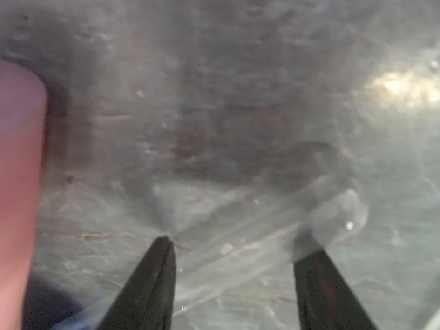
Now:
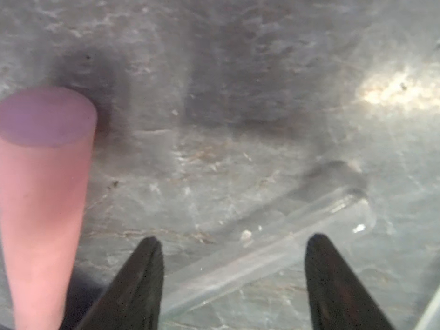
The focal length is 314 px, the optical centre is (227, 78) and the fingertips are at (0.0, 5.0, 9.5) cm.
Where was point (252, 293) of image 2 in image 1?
[231, 304]
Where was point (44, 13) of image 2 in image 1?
out of view
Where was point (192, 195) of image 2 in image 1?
[163, 195]
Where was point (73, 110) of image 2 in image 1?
[13, 87]
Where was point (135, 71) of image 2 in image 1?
[88, 38]
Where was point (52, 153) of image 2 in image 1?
out of view
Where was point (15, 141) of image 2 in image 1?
out of view
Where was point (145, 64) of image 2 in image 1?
[101, 29]
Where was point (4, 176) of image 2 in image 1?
out of view
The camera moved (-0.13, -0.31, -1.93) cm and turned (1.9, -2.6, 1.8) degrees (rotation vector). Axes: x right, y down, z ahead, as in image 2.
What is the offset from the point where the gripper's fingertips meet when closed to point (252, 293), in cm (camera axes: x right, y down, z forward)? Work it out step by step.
Match in image 1: (231, 304)
Lens distortion: small
Corrected for the turn = (231, 304) rotated by (-1.9, 2.6, -1.8) degrees = (253, 320)
Parallax in y = 320 - 293 = 27 px
Pixels from centre = 320 - 78 = 242 px
Depth = (focal length * move down - pixels from centre * move ahead) / parallax = (314 * (-0.31) - 242 * (-1.93)) / 27 = (-97.34 - (-467.06)) / 27 = 369.72 / 27 = 13.7 cm
Right of the camera: about 1.1 cm
Down from the camera: about 8.8 cm
Offset = (right, down, depth) - fingertips = (1.1, 8.8, 13.7) - (0.0, 5.0, 9.5) = (1.1, 3.8, 4.2) cm
Between the fingers? no
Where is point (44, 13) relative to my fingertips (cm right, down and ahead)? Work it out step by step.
Match in image 1: out of view, so can't triangulate
Depth: about 8.6 cm
Right of the camera: about -5.0 cm
Down from the camera: about -1.6 cm
Offset = (right, down, depth) - fingertips = (-5.0, -1.6, 8.6) - (0.0, 5.0, 9.5) = (-5.0, -6.6, -0.9) cm
Between the fingers? no
